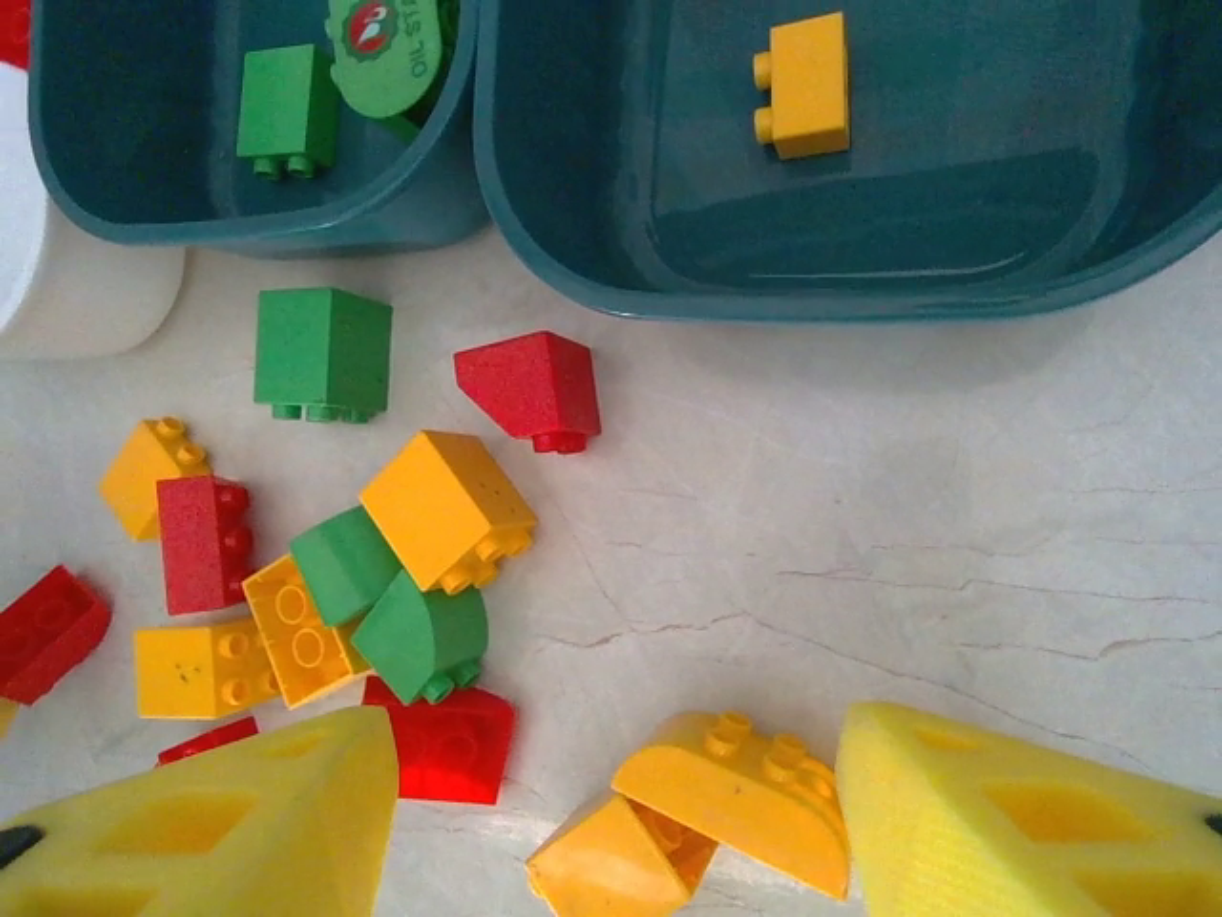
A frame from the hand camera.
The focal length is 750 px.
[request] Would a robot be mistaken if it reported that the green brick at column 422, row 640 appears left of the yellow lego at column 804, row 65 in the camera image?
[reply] no
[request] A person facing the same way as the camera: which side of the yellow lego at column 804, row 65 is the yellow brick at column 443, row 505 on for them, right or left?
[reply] left
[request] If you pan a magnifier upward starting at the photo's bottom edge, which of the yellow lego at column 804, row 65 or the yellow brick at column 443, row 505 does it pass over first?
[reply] the yellow brick
